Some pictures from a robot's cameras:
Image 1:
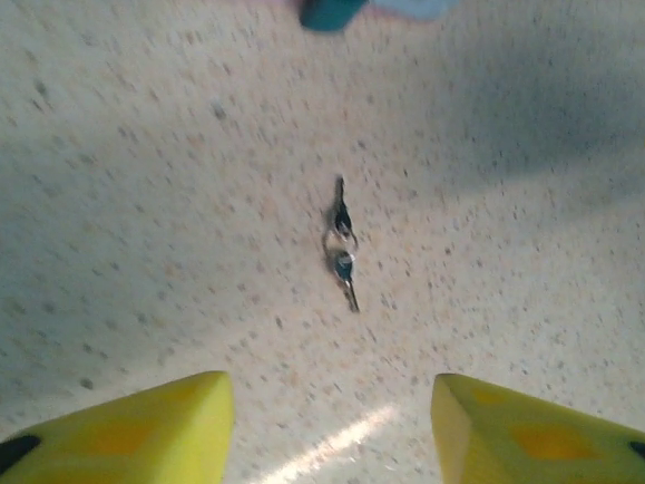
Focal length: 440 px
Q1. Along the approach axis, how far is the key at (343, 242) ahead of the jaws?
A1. 113 mm

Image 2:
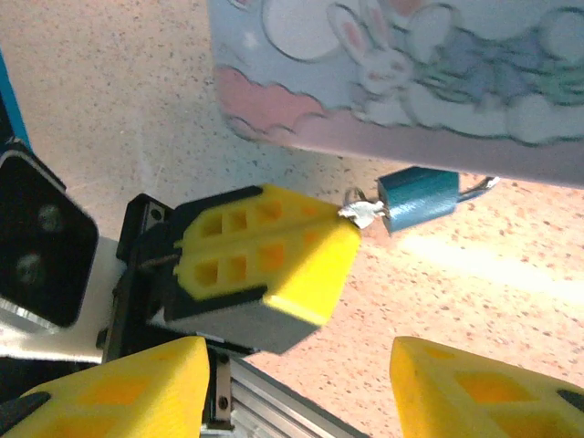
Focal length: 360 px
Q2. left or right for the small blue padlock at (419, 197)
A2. Right

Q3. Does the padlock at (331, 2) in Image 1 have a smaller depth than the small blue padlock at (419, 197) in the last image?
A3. No

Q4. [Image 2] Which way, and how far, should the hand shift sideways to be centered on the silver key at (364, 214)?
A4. Right: 23 mm

